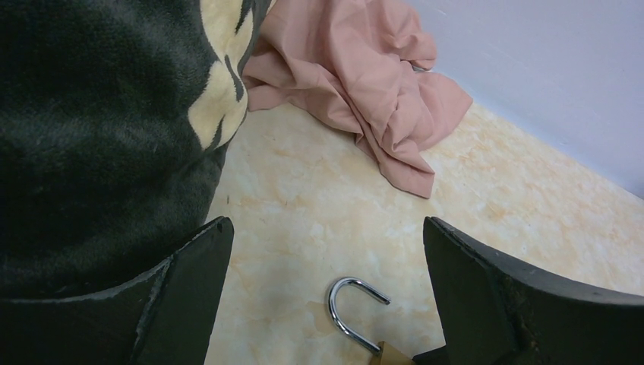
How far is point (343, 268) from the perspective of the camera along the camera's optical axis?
31.3 cm

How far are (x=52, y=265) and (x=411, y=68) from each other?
20.39 inches

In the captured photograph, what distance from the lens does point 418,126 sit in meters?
0.395

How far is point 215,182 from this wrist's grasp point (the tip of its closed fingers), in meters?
0.120

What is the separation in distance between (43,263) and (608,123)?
86.4cm

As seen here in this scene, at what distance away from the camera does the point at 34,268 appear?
0.311 feet

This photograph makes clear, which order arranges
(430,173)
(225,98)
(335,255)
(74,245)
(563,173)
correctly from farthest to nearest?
(563,173) → (430,173) → (335,255) → (225,98) → (74,245)

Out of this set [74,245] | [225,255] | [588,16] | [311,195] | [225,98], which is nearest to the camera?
[74,245]

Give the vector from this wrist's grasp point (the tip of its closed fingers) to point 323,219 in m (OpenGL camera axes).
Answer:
(-0.003, -0.018, -0.183)

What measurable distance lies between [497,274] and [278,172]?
272mm

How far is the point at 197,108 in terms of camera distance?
0.161 meters

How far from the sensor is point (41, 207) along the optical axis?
0.093 metres

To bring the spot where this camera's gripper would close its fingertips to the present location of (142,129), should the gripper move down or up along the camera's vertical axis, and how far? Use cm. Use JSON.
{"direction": "up", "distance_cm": 4.0}

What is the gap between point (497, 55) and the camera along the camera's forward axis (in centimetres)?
57.7

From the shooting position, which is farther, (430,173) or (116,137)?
(430,173)

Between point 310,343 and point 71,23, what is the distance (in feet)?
0.832

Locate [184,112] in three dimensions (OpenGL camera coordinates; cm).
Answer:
(-6.6, 3.3, -15.2)

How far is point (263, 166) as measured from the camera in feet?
1.088

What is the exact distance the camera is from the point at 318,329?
27.3cm

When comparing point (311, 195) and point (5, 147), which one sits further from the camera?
point (311, 195)

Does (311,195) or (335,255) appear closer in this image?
(335,255)

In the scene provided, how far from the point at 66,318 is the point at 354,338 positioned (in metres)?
0.260

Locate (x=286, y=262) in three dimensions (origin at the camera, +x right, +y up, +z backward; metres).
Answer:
(-0.036, -0.071, -0.291)

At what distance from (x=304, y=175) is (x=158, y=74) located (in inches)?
9.04

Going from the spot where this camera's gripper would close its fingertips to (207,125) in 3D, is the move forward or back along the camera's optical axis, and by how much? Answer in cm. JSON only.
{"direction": "forward", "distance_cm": 3.1}

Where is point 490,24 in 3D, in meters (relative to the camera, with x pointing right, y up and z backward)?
(0.271, 0.261, -0.538)

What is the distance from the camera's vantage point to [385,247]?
349 millimetres
